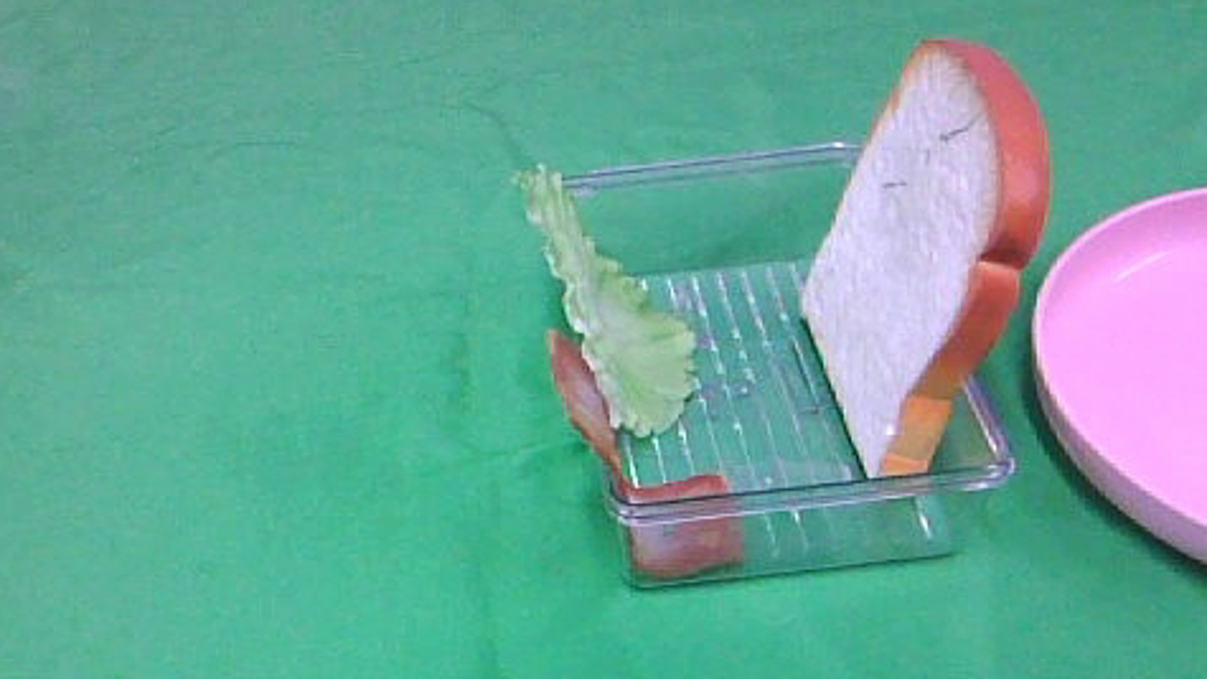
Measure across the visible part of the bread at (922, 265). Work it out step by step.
Physical size ≈ 13.8 cm
Endpoints: (849, 433), (1009, 67)
Size in pixels = √((1009 - 849)² + (433 - 67)²) = 399 px
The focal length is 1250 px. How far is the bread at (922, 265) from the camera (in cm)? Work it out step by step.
Distance from the camera = focal length · physical size / size in pixels = 1250 · 13.8 / 399 = 43.2 cm
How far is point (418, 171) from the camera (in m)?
0.621
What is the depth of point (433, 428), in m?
0.504
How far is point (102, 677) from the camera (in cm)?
43.4
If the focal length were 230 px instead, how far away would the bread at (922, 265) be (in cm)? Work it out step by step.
Distance from the camera = focal length · physical size / size in pixels = 230 · 13.8 / 399 = 8.0 cm
